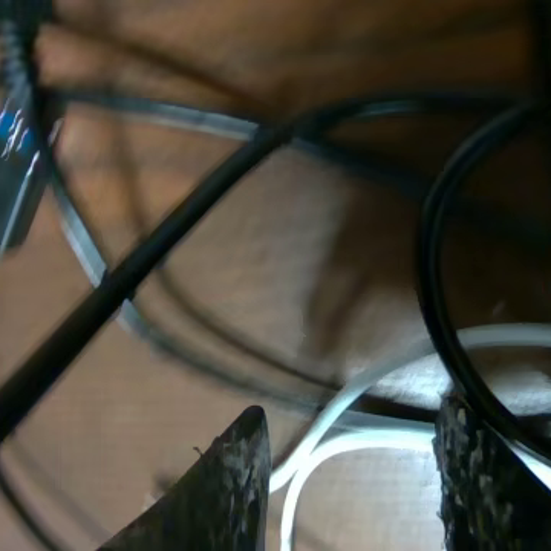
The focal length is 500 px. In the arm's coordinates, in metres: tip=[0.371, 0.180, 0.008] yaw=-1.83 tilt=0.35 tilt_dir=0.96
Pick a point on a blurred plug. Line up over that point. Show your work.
Blurred plug: at (3, 176)
Where the gripper would land: (366, 407)
Offset right in the image: about -0.087 m
Offset up in the image: about 0.048 m
Image right, in the arm's axes = (cos(yaw), sin(yaw)) = (cos(-1.83), sin(-1.83)) = (-0.256, -0.967)
Image up, in the arm's axes = (-sin(yaw), cos(yaw)) = (0.967, -0.256)
Move = offset right * image right + offset up * image up = -0.087 * (-0.256, -0.967) + 0.048 * (0.967, -0.256) = (0.069, 0.072) m
New position = tip + move = (0.371, 0.180) + (0.069, 0.072) = (0.440, 0.252) m
Length of the move = sqrt(0.069^2 + 0.072^2) = 0.100 m
Lined up to begin with (within 0.02 m)? 0.100 >= 0.02, so no
